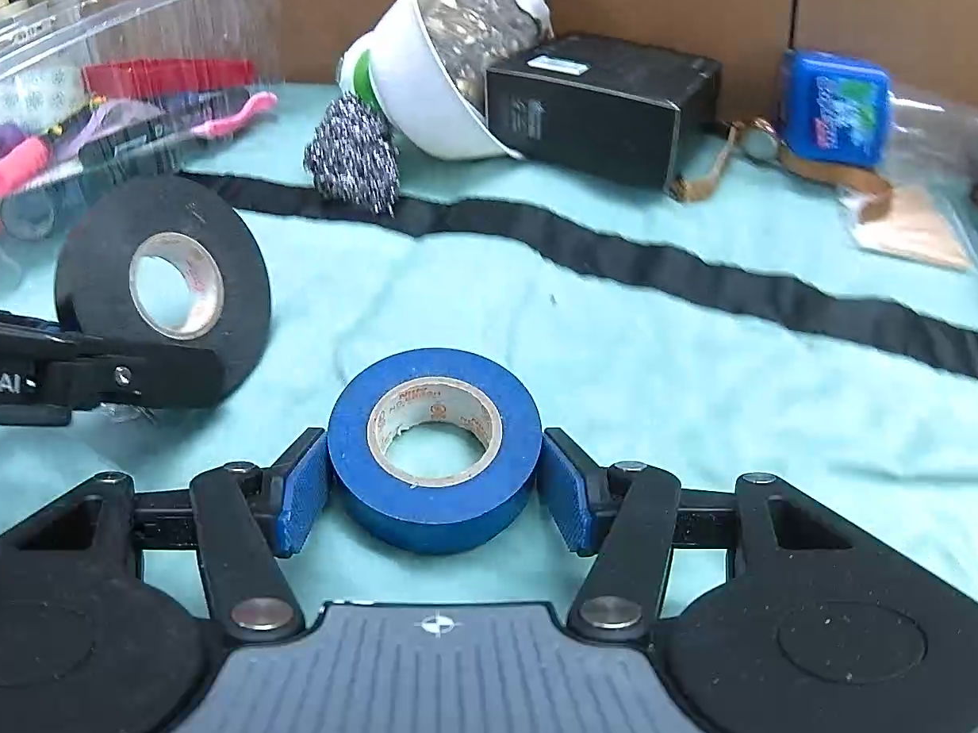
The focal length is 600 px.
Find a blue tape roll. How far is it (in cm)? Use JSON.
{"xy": [458, 512], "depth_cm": 12.2}
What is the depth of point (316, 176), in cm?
29.0
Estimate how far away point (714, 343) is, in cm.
19.8
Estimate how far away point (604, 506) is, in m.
0.098
